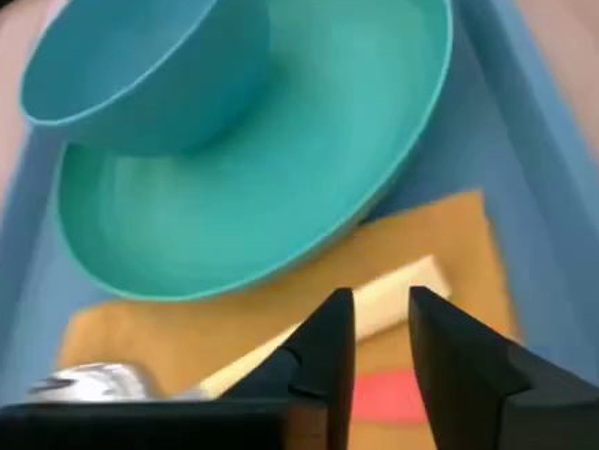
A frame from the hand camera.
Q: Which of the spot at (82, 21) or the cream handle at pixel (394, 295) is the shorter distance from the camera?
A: the cream handle at pixel (394, 295)
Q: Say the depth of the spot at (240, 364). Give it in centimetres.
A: about 19.5 centimetres
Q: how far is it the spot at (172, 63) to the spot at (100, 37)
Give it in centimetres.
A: about 11.0 centimetres
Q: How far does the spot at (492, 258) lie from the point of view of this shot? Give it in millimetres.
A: about 177 millimetres
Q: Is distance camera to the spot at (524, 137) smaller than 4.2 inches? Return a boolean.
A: false
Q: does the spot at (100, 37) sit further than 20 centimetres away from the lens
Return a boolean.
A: true
